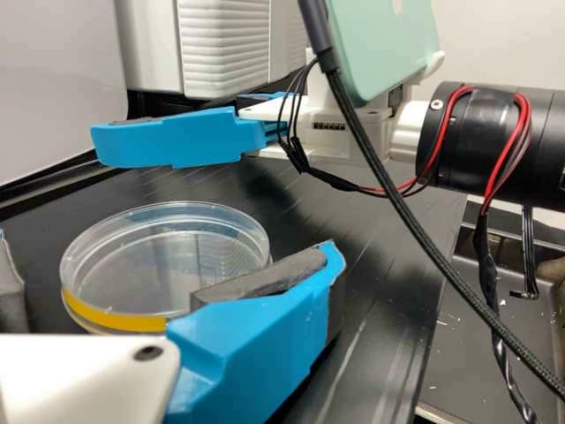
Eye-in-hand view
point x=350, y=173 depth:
32.8 cm
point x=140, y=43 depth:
35.5 cm
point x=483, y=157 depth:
17.5 cm
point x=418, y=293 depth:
19.1 cm
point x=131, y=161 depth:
23.8 cm
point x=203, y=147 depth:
23.8 cm
